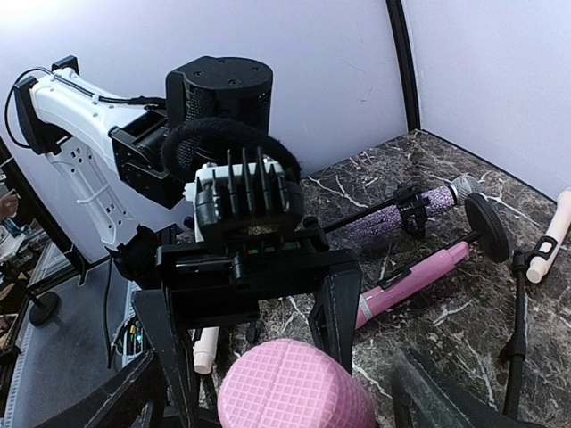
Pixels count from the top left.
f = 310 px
Operator: Someone told to hand over the right one of the black clip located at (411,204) and the pale microphone located at (538,274), as seen in this photo, gives the black clip. Was that wrong? Answer in JSON.
Robot: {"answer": "yes"}
Operator: If you nudge a selection box from the black clip to the pale microphone located at (538,274) on this image using arrow keys, do you press left or right? Answer in JSON.
Robot: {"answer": "right"}
Operator: After a quarter turn clockwise of the image, which of the pink microphone located at (284,383) or the black clip lies closer to the right edge? Answer in JSON.
Robot: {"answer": "the black clip"}
Operator: Which would a lidar pulse from the camera bounce back from later: the black clip or the pink microphone located at (284,383)? Answer in JSON.
Robot: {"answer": "the black clip"}
